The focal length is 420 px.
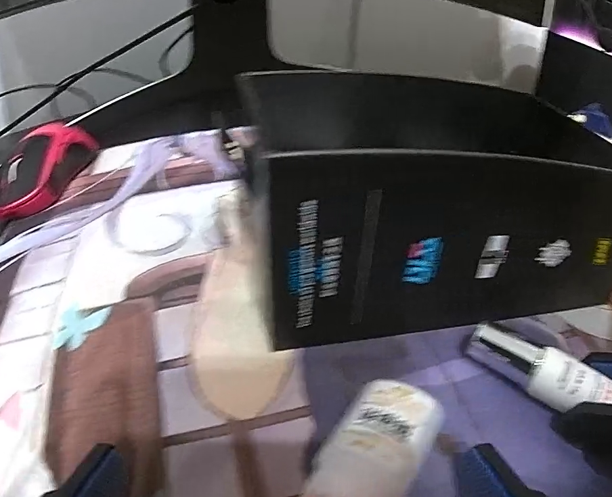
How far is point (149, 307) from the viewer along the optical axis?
16.1cm

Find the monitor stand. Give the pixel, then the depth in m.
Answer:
[231,35], 0.420 m

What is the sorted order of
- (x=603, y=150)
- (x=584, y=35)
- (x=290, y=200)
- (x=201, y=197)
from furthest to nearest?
(x=584, y=35)
(x=201, y=197)
(x=603, y=150)
(x=290, y=200)

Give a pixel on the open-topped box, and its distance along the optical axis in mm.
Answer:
[434, 258], 131 mm

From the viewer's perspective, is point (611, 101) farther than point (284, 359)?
Yes

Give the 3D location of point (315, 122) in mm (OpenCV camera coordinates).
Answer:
(5, -68, 214)

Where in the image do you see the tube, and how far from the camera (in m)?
[556, 370], 0.119 m

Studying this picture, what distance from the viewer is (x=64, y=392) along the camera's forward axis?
12.4 cm

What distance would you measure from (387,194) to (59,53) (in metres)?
0.512

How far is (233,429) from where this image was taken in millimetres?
117

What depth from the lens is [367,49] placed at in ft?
1.680

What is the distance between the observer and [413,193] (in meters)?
0.115

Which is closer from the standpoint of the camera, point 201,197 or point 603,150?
point 603,150

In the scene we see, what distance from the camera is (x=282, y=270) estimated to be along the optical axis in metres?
0.122

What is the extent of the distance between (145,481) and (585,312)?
19.9cm

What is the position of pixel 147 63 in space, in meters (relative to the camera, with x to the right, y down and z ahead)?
(-0.182, -0.229, 0.438)

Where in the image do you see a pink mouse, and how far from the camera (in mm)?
(38, 180), 221 mm

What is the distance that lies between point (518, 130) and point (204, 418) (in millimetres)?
243

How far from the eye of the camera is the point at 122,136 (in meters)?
0.336

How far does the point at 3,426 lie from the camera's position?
10.9 centimetres

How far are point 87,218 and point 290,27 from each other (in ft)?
1.221
